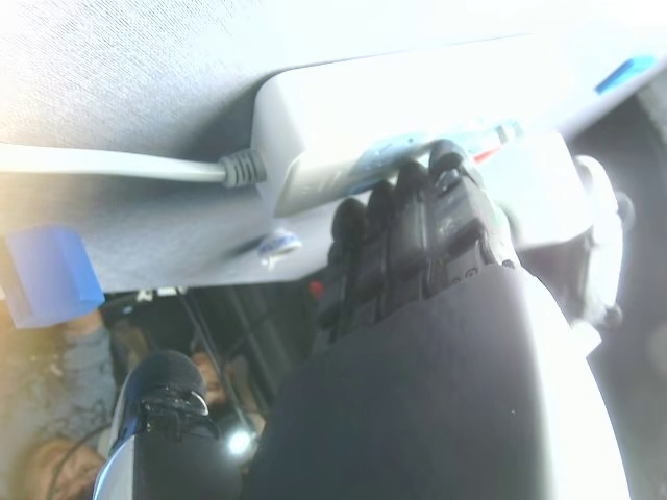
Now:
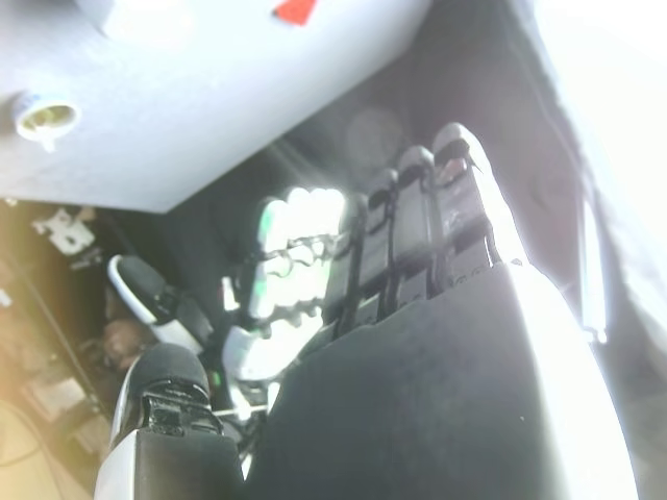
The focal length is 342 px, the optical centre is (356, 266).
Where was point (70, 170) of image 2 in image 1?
[261, 267]
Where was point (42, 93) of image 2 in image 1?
[281, 232]
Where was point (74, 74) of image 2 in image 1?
[307, 220]
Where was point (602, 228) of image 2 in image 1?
out of view
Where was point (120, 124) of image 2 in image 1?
[311, 239]
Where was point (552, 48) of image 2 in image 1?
out of view
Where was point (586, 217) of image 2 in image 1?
out of view
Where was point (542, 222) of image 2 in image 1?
out of view
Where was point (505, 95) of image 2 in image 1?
[653, 231]
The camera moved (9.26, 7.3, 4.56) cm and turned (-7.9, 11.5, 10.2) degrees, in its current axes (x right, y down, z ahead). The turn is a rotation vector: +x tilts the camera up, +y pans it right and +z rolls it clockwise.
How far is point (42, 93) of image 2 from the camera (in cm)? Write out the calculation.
In image 1: (281, 232)
Lens distortion: too large to triangulate
Depth by eye ≈ 24.6 cm
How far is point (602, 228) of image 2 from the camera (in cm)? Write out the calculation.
In image 1: out of view, so can't triangulate
Depth by eye ≈ 51.8 cm
